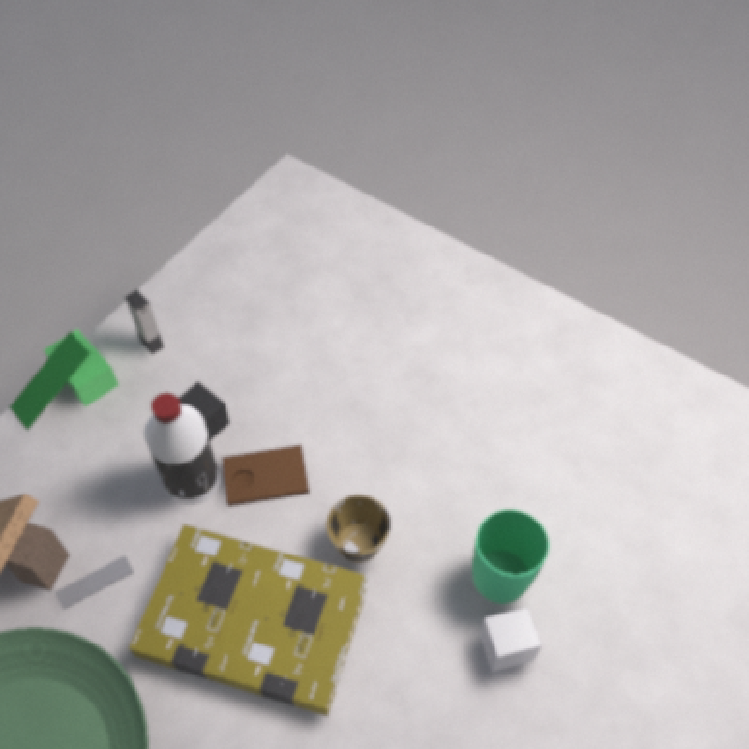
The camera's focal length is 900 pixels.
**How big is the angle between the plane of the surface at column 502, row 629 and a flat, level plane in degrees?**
1

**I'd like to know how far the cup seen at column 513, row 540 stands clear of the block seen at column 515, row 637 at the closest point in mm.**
20

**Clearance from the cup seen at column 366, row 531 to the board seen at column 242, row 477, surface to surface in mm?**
57

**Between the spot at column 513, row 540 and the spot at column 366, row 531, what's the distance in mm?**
165

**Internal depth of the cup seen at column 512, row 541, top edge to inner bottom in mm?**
90

